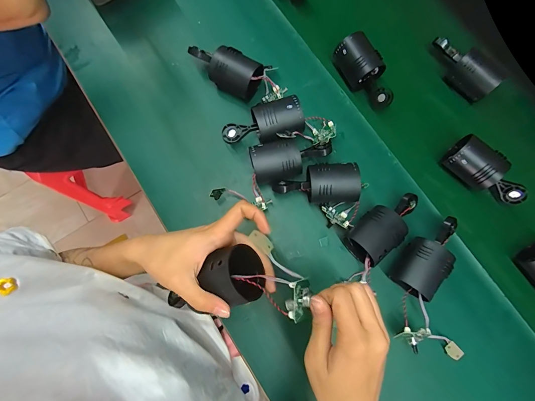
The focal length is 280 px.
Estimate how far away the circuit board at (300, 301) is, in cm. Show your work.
Opposite edges: (302, 278), (295, 323)
Physical span ~ 4.2 cm
Apparent span = sqrt((302 - 295)**2 + (323 - 278)**2) = 46 px
Depth = focal length * physical span / apparent span = 280 * 4.2 / 46 = 25.6 cm
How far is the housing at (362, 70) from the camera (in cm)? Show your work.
Opposite edges: (343, 39), (388, 106)
Physical span ~ 12.6 cm
Apparent span = sqrt((388 - 343)**2 + (106 - 39)**2) = 81 px
Depth = focal length * physical span / apparent span = 280 * 12.6 / 81 = 43.6 cm
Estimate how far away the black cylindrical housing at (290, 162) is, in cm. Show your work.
Opposite edges: (252, 166), (332, 151)
Physical span ~ 11.5 cm
Apparent span = sqrt((332 - 252)**2 + (166 - 151)**2) = 81 px
Depth = focal length * physical span / apparent span = 280 * 11.5 / 81 = 39.8 cm
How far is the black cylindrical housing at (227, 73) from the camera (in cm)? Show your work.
Opposite edges: (189, 47), (258, 88)
Physical span ~ 12.2 cm
Apparent span = sqrt((258 - 189)**2 + (88 - 47)**2) = 80 px
Depth = focal length * physical span / apparent span = 280 * 12.2 / 80 = 42.7 cm
